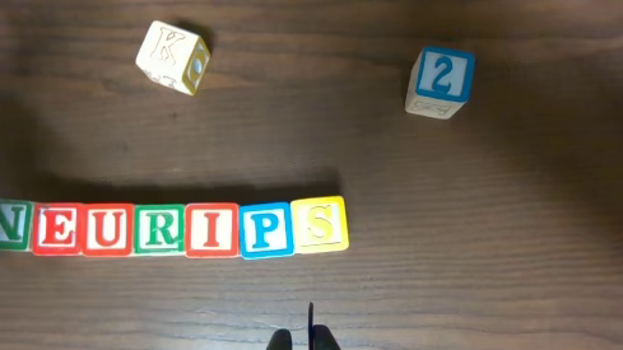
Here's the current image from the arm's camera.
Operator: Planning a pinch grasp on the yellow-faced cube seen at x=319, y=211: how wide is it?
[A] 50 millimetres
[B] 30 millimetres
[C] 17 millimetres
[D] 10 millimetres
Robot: [B]
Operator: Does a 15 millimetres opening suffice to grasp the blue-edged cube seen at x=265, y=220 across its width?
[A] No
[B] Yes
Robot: [A]
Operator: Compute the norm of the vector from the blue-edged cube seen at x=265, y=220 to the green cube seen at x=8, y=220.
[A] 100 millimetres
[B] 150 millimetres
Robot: [B]
